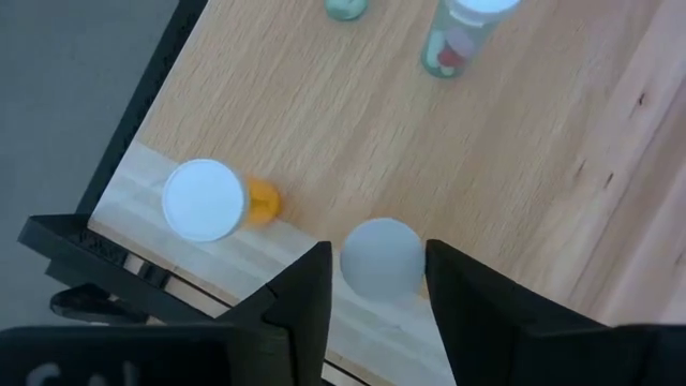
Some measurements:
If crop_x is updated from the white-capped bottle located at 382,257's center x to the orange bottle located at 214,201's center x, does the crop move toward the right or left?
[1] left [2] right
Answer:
1
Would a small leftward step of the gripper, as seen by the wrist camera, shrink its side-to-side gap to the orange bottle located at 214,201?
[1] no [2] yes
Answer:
2
